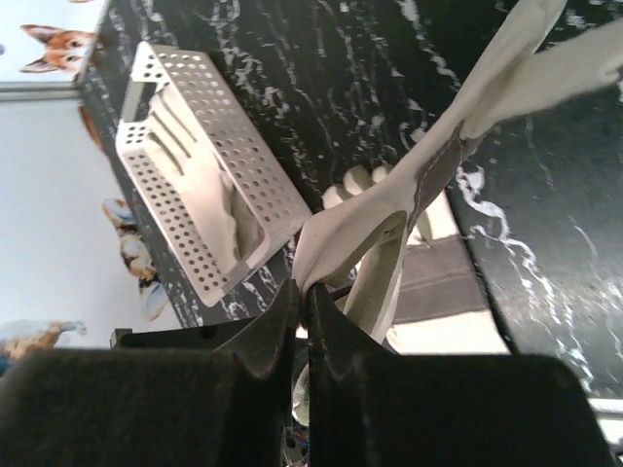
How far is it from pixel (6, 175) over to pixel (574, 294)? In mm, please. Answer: 952 mm
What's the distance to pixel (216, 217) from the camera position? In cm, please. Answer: 53.5 cm
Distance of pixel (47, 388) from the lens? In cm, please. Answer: 3.1 cm
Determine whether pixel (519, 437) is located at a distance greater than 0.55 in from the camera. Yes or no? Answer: yes
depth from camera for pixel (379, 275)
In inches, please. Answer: 6.1 in
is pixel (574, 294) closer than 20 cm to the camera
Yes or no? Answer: no
